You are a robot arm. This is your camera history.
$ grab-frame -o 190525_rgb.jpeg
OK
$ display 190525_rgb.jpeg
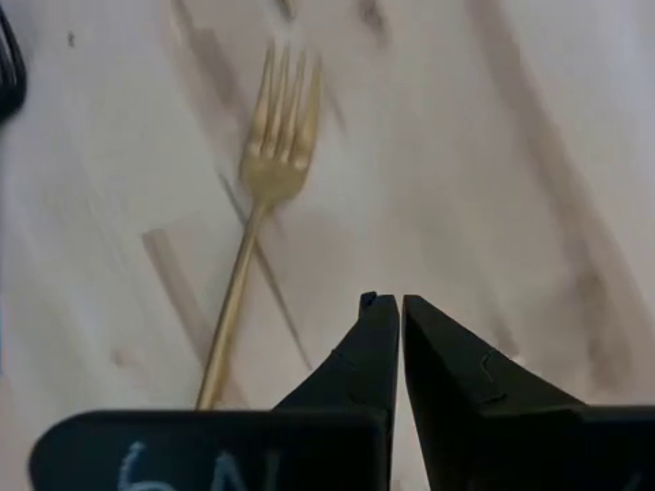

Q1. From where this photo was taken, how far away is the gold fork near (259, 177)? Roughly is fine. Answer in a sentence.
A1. The gold fork near (259, 177) is at a depth of 0.19 meters.

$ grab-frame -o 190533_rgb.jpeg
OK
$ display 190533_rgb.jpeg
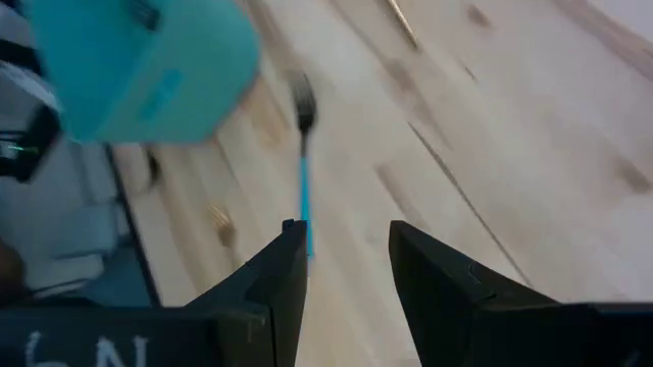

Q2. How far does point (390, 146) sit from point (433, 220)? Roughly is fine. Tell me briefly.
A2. The distance separating point (433, 220) and point (390, 146) is roughly 0.07 meters.

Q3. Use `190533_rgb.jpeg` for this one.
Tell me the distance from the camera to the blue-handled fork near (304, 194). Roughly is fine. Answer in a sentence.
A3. The camera sees the blue-handled fork near (304, 194) at a depth of 0.31 meters.

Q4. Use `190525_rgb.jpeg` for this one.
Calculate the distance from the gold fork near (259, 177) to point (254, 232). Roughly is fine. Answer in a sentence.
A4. The straight-line distance between the gold fork near (259, 177) and point (254, 232) is 0.02 meters.

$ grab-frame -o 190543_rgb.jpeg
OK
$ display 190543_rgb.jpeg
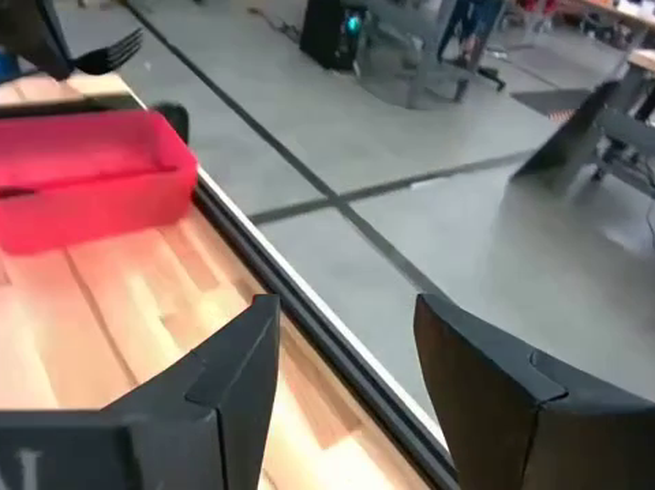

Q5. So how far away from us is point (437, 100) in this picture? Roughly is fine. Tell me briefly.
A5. Point (437, 100) appears at a camera distance of 3.38 meters.

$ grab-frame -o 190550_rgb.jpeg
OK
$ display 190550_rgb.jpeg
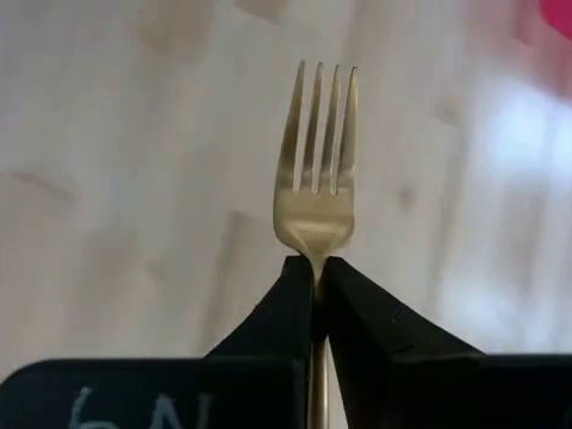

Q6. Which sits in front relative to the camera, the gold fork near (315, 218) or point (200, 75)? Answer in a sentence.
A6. Of the gold fork near (315, 218) and point (200, 75), the lower depth value goes to the gold fork near (315, 218).

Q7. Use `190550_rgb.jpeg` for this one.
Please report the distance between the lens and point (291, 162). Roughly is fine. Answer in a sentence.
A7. Seen from the camera, point (291, 162) lies at a depth of 0.11 meters.

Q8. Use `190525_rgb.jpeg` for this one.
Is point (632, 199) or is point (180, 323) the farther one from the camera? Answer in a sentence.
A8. When point (632, 199) and point (180, 323) are compared by camera distance, the farther is point (180, 323).

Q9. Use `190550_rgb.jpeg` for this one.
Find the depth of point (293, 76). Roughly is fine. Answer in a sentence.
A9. Relative to the camera, point (293, 76) sits at a depth of 0.26 meters.

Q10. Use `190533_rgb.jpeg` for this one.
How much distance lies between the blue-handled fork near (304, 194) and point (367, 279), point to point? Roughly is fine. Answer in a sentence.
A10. Taking depth into account, the blue-handled fork near (304, 194) and point (367, 279) are 0.09 meters apart.

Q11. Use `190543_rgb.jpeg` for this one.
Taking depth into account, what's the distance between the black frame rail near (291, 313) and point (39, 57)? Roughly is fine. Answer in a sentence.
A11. The straight-line distance between the black frame rail near (291, 313) and point (39, 57) is 0.28 meters.

